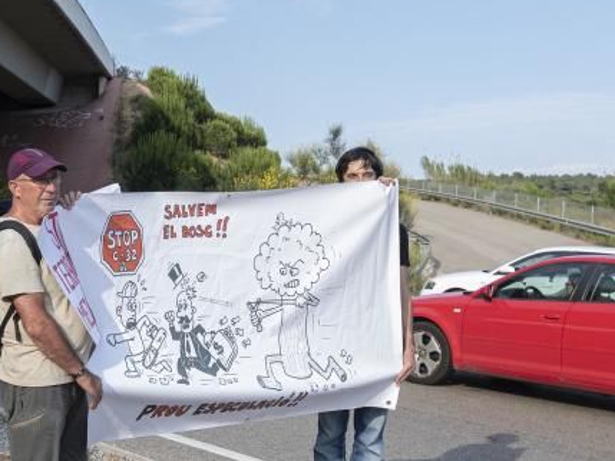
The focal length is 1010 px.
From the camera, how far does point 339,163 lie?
5897 millimetres

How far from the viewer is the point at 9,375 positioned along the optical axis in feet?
13.0

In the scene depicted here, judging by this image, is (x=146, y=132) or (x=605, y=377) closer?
(x=605, y=377)

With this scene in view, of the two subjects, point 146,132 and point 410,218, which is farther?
point 146,132

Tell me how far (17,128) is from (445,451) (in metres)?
30.9

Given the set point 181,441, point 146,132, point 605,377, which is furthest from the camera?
point 146,132

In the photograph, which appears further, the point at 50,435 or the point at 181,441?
the point at 181,441

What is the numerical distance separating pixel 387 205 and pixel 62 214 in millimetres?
1959

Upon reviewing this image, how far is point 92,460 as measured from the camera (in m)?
6.65

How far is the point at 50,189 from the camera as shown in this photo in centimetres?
405

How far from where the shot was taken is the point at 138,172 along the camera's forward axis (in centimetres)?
3281

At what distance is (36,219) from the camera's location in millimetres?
4047

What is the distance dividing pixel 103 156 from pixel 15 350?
31.4 metres

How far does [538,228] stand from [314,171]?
1043 centimetres

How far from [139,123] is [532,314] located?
2601 cm

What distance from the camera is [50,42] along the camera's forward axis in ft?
98.5

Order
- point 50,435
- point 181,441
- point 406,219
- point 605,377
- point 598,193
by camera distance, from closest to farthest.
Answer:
point 50,435, point 181,441, point 605,377, point 406,219, point 598,193

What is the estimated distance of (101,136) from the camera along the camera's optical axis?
115ft

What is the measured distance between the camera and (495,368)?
11.0 meters

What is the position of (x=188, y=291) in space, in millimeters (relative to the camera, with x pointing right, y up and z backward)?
(-619, -316, -5224)

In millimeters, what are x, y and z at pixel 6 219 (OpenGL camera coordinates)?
(-1213, 46, -4000)

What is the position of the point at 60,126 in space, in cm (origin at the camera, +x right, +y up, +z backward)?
(-879, 371, -3573)

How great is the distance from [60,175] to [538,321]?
7.37 m
